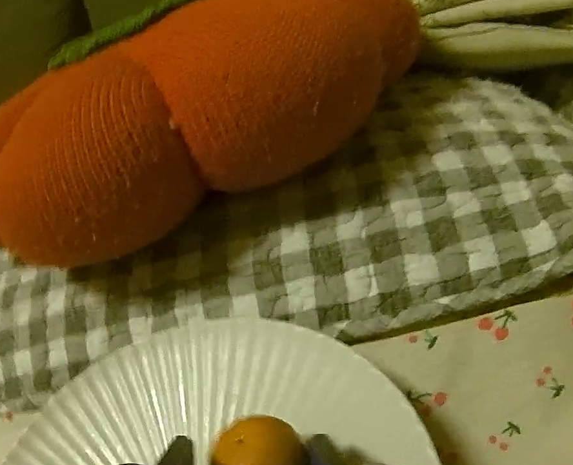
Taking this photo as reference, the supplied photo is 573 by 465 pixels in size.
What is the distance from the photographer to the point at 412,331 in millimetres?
218

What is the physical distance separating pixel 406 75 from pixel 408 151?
5.31 inches

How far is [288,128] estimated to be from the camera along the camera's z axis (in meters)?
0.227

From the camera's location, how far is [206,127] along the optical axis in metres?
0.224

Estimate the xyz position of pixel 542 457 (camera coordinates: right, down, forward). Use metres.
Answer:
(0.105, 0.083, 0.157)

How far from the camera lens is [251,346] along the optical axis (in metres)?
0.206

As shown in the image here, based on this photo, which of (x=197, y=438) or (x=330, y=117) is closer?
(x=197, y=438)

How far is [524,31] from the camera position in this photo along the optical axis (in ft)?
1.063

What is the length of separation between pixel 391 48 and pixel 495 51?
0.135m

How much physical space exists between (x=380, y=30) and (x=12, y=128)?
23.1 centimetres

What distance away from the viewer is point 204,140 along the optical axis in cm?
22.5

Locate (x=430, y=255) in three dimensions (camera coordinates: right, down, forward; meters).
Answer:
(0.069, 0.009, 0.226)

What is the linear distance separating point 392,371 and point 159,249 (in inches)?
5.97

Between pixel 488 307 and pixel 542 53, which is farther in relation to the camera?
pixel 542 53

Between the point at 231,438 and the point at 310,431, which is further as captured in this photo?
the point at 310,431

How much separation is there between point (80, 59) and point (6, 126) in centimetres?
6.9

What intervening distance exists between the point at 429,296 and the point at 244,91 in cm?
12.8

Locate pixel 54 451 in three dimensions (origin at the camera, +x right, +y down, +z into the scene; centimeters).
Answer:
(-11.5, 10.4, 19.9)

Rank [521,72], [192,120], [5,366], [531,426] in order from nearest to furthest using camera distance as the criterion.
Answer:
[531,426], [192,120], [5,366], [521,72]

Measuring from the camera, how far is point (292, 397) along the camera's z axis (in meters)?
0.186

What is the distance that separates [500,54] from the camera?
0.342 m

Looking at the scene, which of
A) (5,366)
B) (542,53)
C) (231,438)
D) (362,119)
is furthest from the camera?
(542,53)

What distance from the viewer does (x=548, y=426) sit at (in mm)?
166
